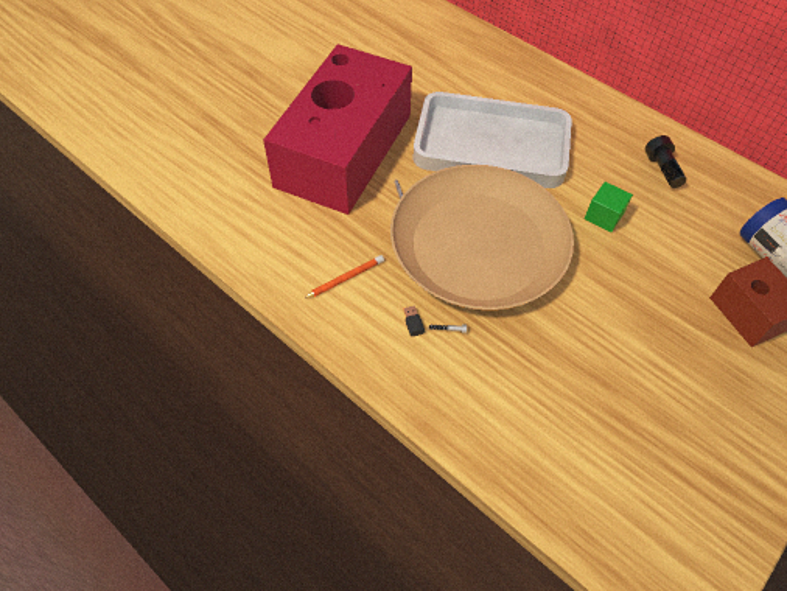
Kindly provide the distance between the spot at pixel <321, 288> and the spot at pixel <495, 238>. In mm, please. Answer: 198
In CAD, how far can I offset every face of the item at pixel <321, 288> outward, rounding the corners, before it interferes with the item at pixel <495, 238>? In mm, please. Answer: 18
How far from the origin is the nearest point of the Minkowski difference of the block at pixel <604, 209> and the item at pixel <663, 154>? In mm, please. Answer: 63
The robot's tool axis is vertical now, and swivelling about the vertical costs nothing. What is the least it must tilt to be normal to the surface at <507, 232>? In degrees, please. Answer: 0
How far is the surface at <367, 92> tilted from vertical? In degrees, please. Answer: 90
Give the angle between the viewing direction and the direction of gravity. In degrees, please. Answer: 33
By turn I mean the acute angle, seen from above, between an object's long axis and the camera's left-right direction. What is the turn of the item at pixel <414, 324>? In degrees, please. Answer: 75
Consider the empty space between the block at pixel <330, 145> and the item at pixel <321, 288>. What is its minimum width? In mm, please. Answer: 69
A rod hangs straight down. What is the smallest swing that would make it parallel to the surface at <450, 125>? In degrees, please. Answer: 90
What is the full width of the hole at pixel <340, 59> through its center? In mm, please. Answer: 21
